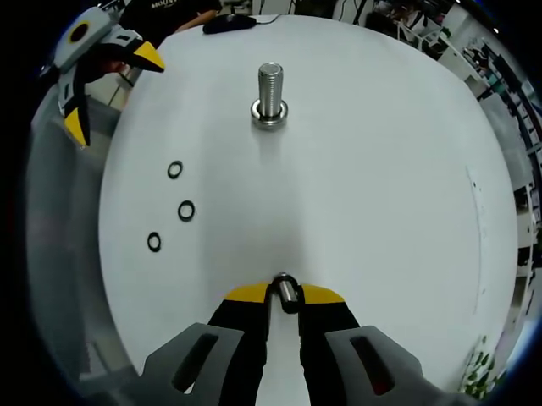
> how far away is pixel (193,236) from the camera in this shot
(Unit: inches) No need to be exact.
6in
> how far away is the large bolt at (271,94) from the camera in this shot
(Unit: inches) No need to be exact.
5in
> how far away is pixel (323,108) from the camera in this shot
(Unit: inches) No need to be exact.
7in
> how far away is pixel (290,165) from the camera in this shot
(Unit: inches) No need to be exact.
6in
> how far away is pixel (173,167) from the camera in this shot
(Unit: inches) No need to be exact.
6in
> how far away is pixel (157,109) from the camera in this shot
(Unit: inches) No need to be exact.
7in
